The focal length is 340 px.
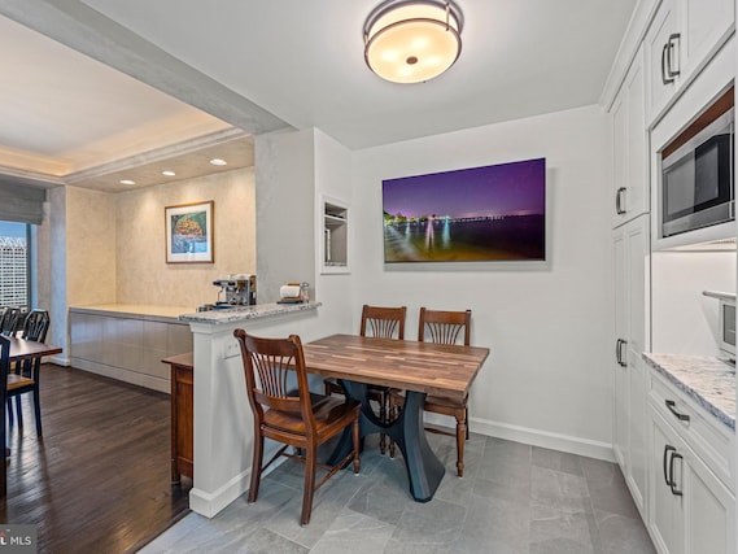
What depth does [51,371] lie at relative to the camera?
14.9ft

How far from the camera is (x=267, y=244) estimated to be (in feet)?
10.1

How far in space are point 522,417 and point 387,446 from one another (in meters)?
1.11

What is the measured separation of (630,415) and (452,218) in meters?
1.75

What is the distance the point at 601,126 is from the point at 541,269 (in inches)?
42.8

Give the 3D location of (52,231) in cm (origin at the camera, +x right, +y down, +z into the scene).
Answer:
(-454, -65, 482)

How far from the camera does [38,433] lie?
8.98ft

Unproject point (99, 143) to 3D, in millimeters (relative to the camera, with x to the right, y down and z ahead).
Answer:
(-3179, -1572, 3971)

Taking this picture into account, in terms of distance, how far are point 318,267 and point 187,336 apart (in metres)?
1.79

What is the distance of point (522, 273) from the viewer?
276 centimetres

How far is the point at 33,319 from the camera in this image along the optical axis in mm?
3261

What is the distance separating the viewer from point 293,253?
2.95m

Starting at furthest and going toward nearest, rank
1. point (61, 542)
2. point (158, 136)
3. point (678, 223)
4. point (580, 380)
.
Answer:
1. point (158, 136)
2. point (580, 380)
3. point (61, 542)
4. point (678, 223)

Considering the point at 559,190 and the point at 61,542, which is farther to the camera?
the point at 559,190

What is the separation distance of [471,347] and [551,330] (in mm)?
632

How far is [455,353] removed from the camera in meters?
2.39

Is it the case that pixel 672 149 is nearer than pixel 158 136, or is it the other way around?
pixel 672 149

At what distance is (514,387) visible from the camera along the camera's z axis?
9.17ft

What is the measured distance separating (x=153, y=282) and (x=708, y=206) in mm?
5653

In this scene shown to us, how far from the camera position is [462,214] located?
2.83 meters

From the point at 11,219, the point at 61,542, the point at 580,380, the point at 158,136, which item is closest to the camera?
the point at 61,542

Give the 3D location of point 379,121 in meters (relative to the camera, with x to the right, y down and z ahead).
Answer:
(0.08, -1.25, 2.76)
